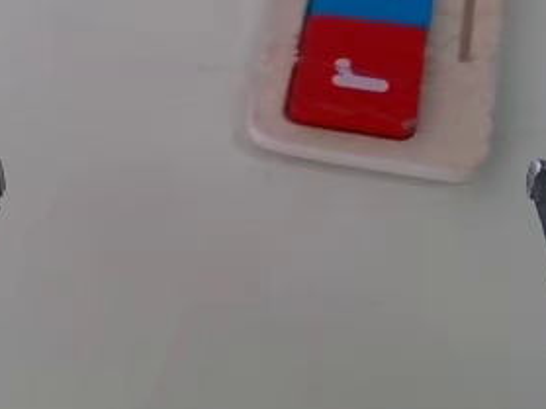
how far away is point [229, 173] from the camera in this shot
A) 0.19 m
B) 0.09 m
A
How far is point [345, 192] located from point [390, 122]? Round it.
0.02 m
So how far away from us is point [345, 192] in this picture?
A) 0.39 m
B) 0.19 m
C) 0.83 m
B
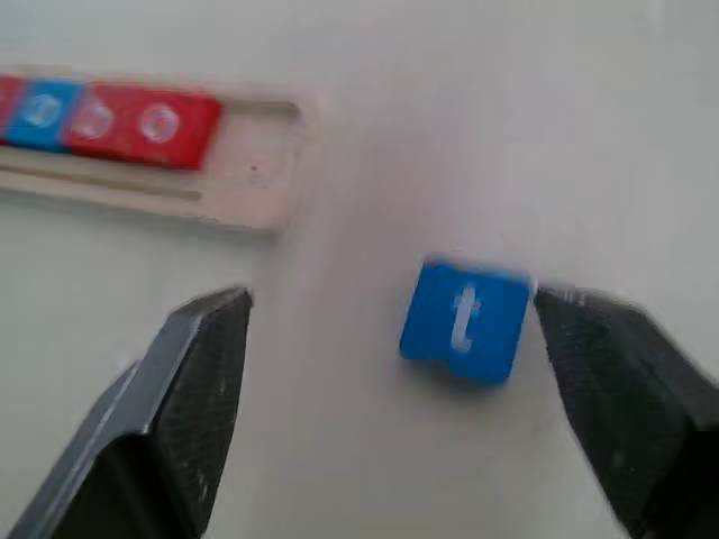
how far away is point [270, 170] from the camera in this shot
A) 0.26 m
B) 0.17 m
B
How far is point [270, 170] located from point [594, 332]?
A) 0.13 m
B) 0.07 m
A
So how far away from us is point [189, 465] in this picture?
A) 0.11 m
B) 0.06 m
B
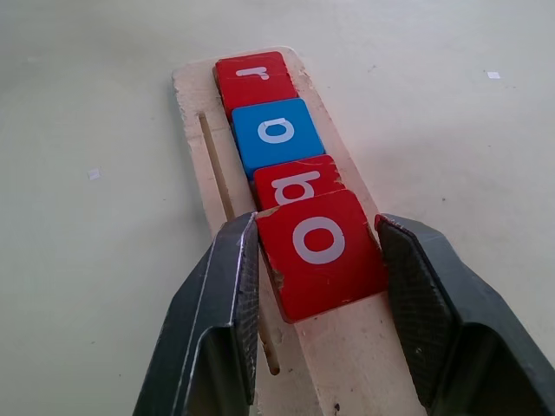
how far away is point [266, 381] from the camera in this shot
A) 0.10 m
B) 0.06 m
A
How far is point [187, 82] located from point [395, 148]?
A) 0.05 m
B) 0.10 m
B
So how far away from us is point [349, 97] in this picture?
A) 0.16 m
B) 0.09 m
C) 0.05 m
A
